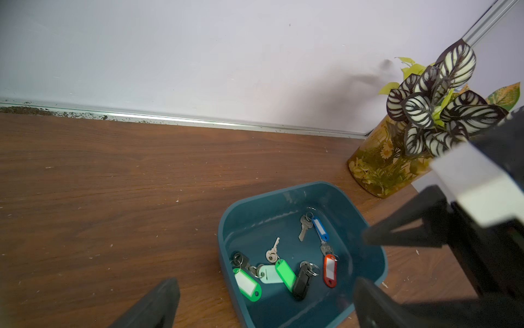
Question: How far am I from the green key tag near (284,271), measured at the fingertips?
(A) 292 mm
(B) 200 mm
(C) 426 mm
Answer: B

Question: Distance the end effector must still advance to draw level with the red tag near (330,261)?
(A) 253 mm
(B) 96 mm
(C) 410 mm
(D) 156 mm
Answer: D

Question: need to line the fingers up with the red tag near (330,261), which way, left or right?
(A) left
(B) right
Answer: B

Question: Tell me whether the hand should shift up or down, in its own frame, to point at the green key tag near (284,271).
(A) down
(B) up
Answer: A

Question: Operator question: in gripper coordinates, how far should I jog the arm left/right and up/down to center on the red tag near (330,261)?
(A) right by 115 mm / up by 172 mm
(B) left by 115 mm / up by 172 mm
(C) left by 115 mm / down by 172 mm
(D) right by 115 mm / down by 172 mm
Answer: D

